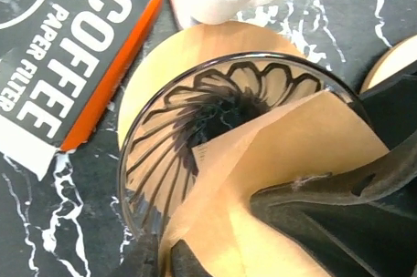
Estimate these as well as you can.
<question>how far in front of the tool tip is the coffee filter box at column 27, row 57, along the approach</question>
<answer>16.0 centimetres</answer>
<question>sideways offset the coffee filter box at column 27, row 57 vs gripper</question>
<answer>9.4 centimetres left</answer>
